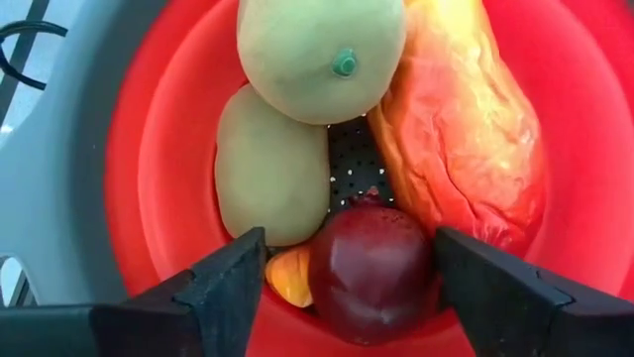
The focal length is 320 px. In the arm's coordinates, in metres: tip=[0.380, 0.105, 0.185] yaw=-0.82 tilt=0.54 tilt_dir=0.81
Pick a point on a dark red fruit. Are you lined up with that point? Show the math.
Dark red fruit: pixel (371, 268)
Where the gripper would land: (349, 238)
Offset right in the image ≈ 0.007 m
Offset up in the image ≈ -0.009 m
Image right, in the arm's axes = (cos(yaw), sin(yaw)) = (cos(-0.82), sin(-0.82)) = (0.682, -0.731)
Image up, in the arm's axes = (-sin(yaw), cos(yaw)) = (0.731, 0.682)
Move = offset right × image right + offset up × image up = 0.007 × (0.682, -0.731) + (-0.009) × (0.731, 0.682) = (-0.002, -0.011) m
Goal = tip + move = (0.380, 0.105) + (-0.002, -0.011) = (0.378, 0.094) m
Distance to move = √((-0.002)² + (-0.011)²) = 0.011 m
Lined up (within 0.02 m)? 0.011 < 0.02, so yes
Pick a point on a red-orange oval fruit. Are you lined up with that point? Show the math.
Red-orange oval fruit: pixel (461, 139)
Where the gripper would land: (349, 238)
Offset right in the image ≈ 0.036 m
Offset up in the image ≈ 0.032 m
Image right, in the arm's axes = (cos(yaw), sin(yaw)) = (cos(-0.82), sin(-0.82)) = (0.682, -0.731)
Image up, in the arm's axes = (-sin(yaw), cos(yaw)) = (0.731, 0.682)
Move = offset right × image right + offset up × image up = 0.036 × (0.682, -0.731) + 0.032 × (0.731, 0.682) = (0.048, -0.004) m
Goal = tip + move = (0.380, 0.105) + (0.048, -0.004) = (0.428, 0.101) m
Distance to move = √(0.048² + (-0.004)²) = 0.048 m
Lined up (within 0.02 m)? 0.048 ≥ 0.02, so no
